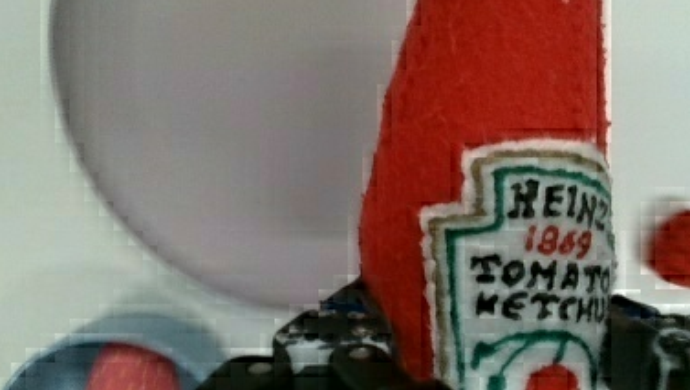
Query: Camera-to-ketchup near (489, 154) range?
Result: Around 0.138m.
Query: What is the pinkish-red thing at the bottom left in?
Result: A blue-grey round container
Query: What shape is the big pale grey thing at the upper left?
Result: Round, like a plate
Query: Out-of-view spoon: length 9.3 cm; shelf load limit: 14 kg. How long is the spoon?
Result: 9.3 cm
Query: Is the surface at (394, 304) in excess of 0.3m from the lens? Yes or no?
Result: No.
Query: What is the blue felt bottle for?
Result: The felt bottle is red, not blue, and its label says tomato ketchup.
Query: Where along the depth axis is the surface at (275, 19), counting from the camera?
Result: Around 0.271m.
